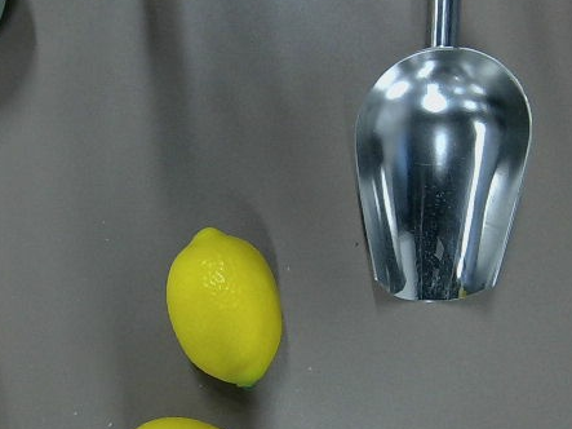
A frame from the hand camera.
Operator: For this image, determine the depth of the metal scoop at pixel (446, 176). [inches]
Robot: around 13.9 in
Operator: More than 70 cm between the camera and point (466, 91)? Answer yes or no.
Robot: no
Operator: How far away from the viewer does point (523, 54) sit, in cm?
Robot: around 38.5 cm
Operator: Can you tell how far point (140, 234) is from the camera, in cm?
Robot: around 38.6 cm
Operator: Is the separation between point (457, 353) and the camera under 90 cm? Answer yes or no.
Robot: yes
